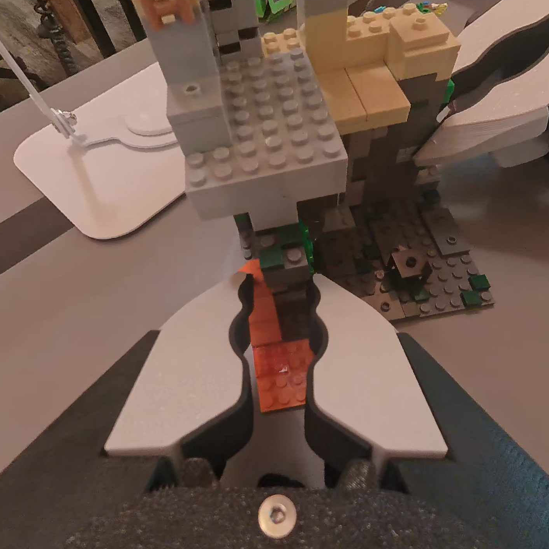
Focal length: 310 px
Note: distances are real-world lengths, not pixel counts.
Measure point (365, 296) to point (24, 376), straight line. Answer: Around 7.6 inches.
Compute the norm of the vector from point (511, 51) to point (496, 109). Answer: Around 1.6 inches.
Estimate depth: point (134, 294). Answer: Around 7.7 inches.
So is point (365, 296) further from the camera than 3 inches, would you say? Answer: Yes.
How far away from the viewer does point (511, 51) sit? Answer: Around 6.3 inches.
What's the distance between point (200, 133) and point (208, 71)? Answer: Around 0.7 inches.
